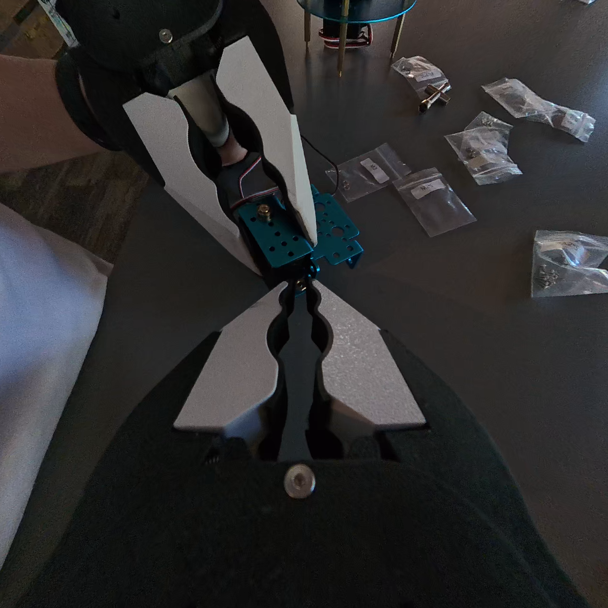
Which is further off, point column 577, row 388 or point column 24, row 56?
point column 24, row 56
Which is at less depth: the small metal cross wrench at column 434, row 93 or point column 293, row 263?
point column 293, row 263
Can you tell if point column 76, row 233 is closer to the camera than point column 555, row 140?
no
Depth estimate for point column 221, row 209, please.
12.8 cm
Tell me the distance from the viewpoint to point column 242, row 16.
12.0 cm
